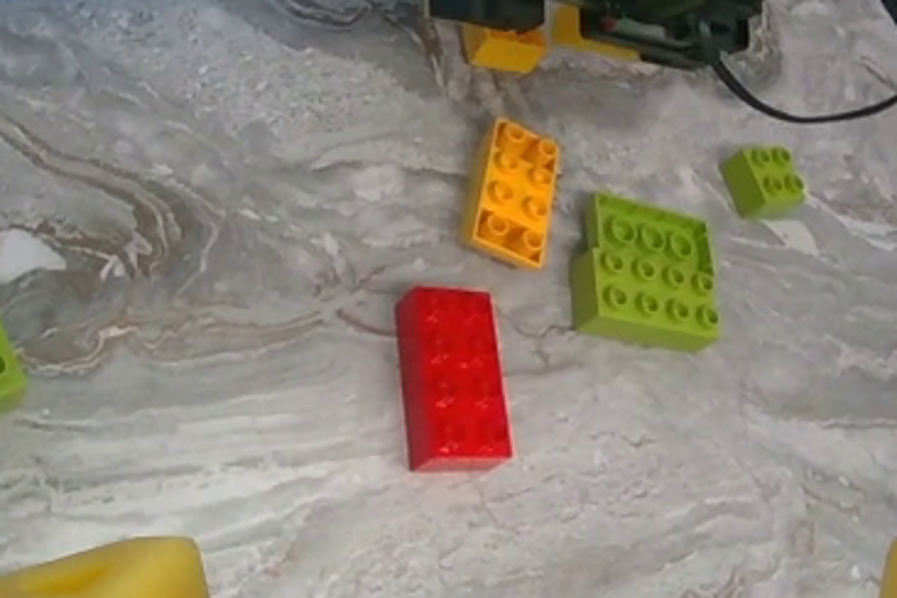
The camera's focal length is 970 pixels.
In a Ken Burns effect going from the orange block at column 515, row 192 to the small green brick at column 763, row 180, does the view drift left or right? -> right
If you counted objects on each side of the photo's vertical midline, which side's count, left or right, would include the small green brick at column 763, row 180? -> right
